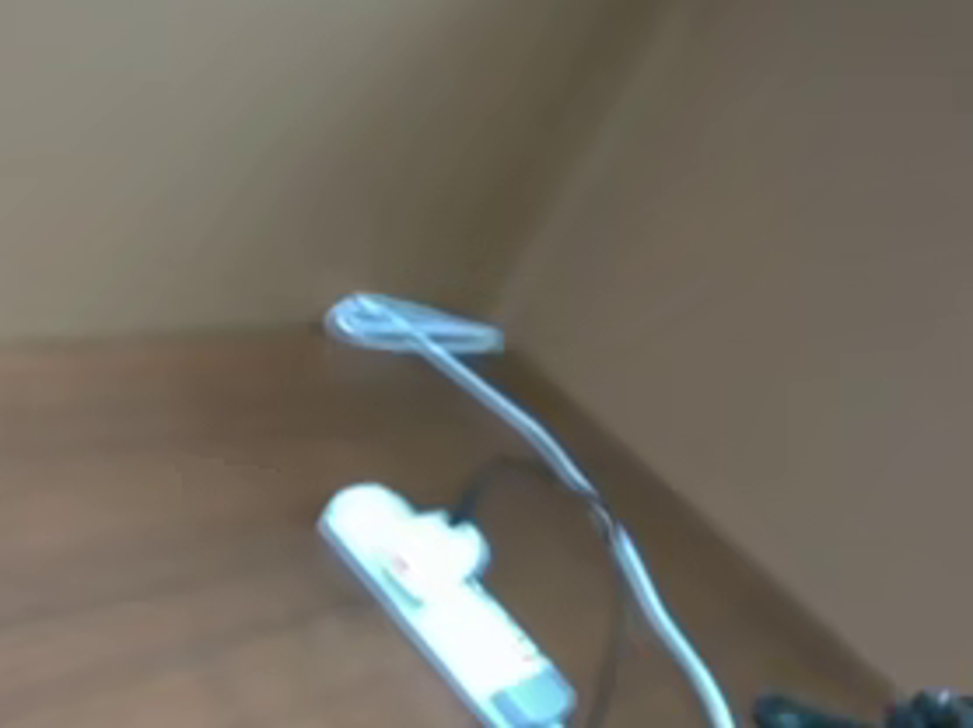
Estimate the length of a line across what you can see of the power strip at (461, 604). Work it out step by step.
Physical size ≈ 20.3 cm
Endpoints: (361, 487), (562, 721)
Size in pixels = √((562 − 361)² + (721 − 487)²) = 308 px
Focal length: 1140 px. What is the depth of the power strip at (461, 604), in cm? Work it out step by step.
Depth = focal length × physical size ÷ size in pixels = 1140 × 20.3 ÷ 308 = 75.1 cm
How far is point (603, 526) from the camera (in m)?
0.950
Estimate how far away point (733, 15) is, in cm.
103.2
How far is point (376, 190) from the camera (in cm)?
95.6
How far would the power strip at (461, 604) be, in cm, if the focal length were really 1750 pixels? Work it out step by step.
Depth = focal length × physical size ÷ size in pixels = 1750 × 20.3 ÷ 308 = 115.3 cm
